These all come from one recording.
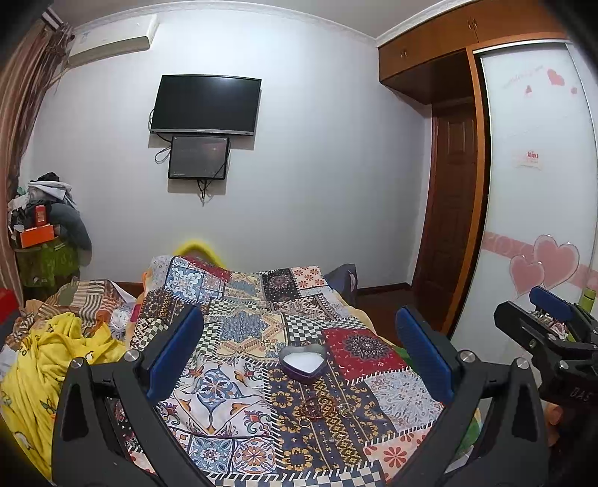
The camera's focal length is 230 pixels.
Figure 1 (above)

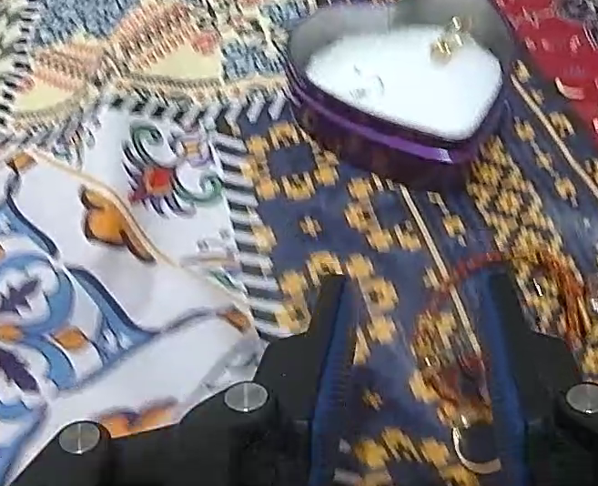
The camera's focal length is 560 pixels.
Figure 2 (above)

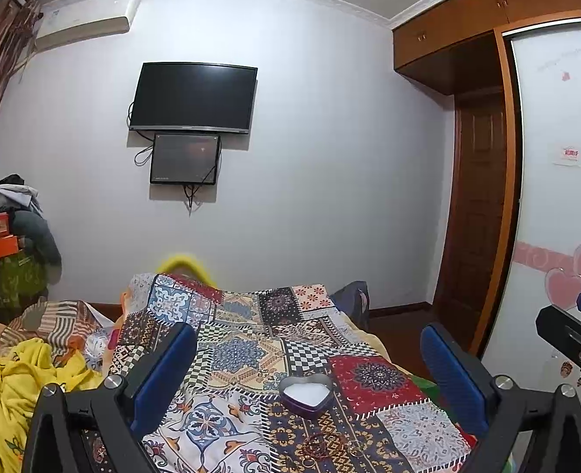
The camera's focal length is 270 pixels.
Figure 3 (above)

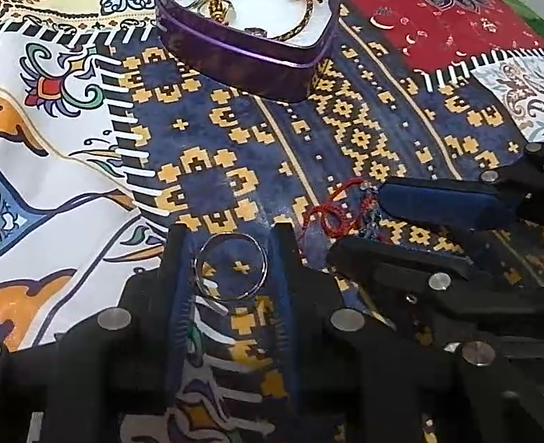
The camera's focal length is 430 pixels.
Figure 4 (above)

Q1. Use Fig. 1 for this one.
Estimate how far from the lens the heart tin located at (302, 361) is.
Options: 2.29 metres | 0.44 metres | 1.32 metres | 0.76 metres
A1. 0.44 metres

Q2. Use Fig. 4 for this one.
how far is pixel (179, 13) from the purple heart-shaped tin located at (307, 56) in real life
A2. 0.06 metres

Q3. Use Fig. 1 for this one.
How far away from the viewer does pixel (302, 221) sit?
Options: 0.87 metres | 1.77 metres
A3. 1.77 metres

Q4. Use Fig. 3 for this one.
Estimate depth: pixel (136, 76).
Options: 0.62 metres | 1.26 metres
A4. 1.26 metres

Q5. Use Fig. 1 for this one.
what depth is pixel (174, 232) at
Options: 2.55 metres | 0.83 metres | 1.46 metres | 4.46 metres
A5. 1.46 metres

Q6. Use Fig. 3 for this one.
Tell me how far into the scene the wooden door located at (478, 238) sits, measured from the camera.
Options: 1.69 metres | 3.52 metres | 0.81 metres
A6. 1.69 metres

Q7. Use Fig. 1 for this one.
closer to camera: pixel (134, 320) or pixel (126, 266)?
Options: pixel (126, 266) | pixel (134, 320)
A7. pixel (134, 320)

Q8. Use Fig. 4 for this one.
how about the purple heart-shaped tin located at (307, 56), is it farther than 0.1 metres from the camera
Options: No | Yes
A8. Yes

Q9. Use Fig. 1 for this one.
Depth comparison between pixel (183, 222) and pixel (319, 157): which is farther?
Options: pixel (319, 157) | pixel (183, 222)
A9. pixel (319, 157)

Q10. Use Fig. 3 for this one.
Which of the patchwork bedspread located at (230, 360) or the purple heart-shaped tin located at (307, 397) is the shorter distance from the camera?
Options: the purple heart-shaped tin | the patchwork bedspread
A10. the purple heart-shaped tin

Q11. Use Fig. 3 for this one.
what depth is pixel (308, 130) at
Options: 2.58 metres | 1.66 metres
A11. 1.66 metres

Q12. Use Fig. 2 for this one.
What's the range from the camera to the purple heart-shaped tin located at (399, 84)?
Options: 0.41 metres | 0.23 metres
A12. 0.23 metres

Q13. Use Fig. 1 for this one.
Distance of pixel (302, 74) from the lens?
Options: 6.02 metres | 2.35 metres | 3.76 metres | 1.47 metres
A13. 1.47 metres

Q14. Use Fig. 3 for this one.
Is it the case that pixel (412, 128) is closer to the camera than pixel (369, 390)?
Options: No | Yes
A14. No

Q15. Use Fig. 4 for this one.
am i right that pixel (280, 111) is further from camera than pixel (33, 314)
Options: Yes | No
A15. Yes

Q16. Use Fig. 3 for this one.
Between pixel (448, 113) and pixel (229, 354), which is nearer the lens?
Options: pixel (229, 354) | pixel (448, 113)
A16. pixel (229, 354)

